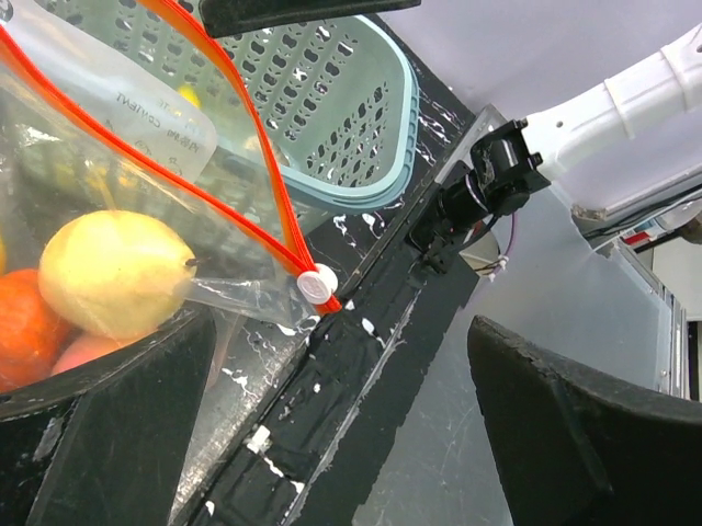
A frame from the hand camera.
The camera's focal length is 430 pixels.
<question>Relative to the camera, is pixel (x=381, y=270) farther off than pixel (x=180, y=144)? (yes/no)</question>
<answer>Yes.</answer>
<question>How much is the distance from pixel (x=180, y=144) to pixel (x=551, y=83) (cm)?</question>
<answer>Pixel (x=180, y=144) and pixel (x=551, y=83) are 65.9cm apart.</answer>
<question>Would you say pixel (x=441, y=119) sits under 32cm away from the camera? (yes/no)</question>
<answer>No.</answer>
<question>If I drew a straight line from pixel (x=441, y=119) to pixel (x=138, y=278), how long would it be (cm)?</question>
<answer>The real-world distance between pixel (x=441, y=119) and pixel (x=138, y=278) is approximately 56.8cm.</answer>
